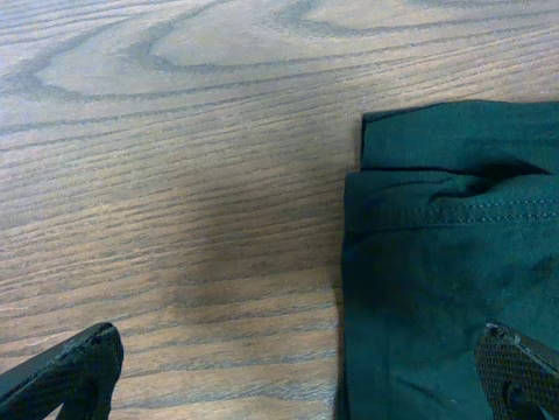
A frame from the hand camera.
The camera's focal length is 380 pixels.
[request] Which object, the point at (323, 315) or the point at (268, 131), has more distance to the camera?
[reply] Looks like the point at (268, 131).
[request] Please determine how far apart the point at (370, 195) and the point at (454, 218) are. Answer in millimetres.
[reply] approx 48 mm
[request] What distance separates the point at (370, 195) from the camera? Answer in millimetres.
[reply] It's roughly 218 mm from the lens.
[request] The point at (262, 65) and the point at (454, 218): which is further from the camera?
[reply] The point at (262, 65) is deeper.
